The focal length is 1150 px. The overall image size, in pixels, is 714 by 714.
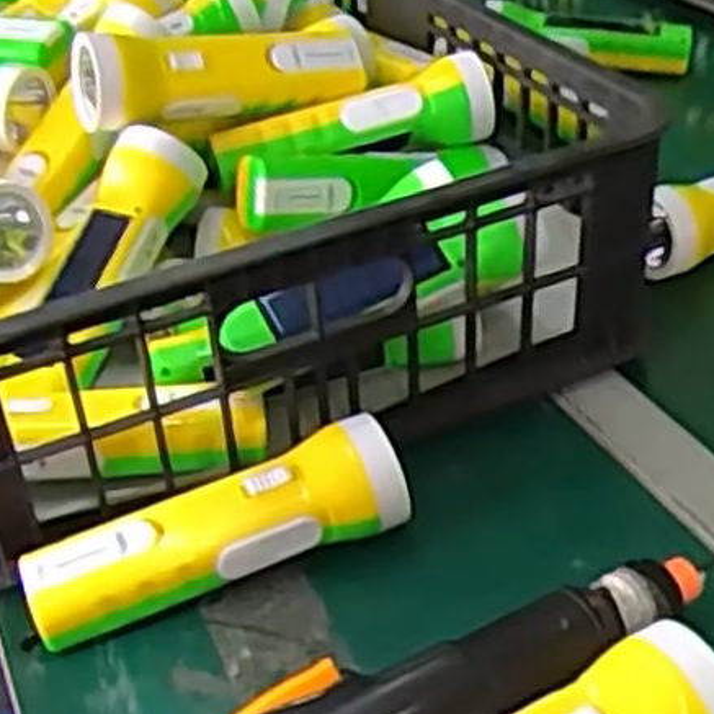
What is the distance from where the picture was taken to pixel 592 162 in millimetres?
543

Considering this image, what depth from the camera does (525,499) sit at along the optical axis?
1.845ft

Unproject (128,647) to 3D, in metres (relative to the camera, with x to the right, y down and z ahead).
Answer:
(-0.098, 0.124, 0.487)

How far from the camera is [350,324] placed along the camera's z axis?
1.748 feet

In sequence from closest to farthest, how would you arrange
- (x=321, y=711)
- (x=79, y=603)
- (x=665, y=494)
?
1. (x=321, y=711)
2. (x=79, y=603)
3. (x=665, y=494)

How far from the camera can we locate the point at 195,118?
0.647 metres

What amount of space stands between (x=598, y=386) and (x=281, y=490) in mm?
204

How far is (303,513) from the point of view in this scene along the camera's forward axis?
0.500 m

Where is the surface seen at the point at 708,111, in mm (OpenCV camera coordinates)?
(347, -243, 1159)

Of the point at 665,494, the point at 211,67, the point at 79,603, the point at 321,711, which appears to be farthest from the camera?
the point at 211,67

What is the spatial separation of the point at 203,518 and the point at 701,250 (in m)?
0.374

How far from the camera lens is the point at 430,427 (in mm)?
590

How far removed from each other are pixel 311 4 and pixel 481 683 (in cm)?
56.5

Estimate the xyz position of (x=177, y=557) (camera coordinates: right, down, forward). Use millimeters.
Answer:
(-77, 86, 489)

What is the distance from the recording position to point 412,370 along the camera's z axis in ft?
2.012

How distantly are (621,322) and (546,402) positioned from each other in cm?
5.9

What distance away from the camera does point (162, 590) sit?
0.482m

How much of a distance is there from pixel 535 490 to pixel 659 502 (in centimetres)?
5.8

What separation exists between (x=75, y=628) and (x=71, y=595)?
0.014 m

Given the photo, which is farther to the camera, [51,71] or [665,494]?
[51,71]

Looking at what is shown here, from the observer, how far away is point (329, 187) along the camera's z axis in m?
0.640

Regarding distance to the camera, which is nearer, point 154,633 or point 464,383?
point 154,633

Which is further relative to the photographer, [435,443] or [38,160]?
[38,160]
